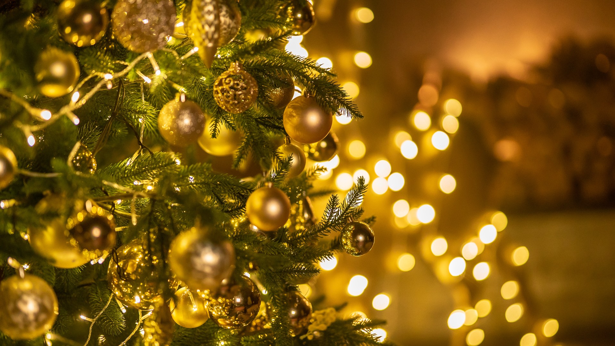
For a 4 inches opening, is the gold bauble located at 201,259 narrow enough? yep
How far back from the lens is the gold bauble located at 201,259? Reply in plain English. Its depth is about 29 inches.
